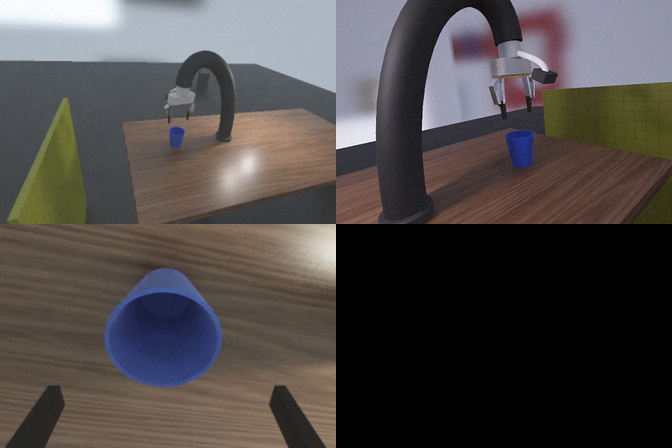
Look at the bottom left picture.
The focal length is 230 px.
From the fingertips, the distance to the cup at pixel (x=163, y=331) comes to 0.12 metres.
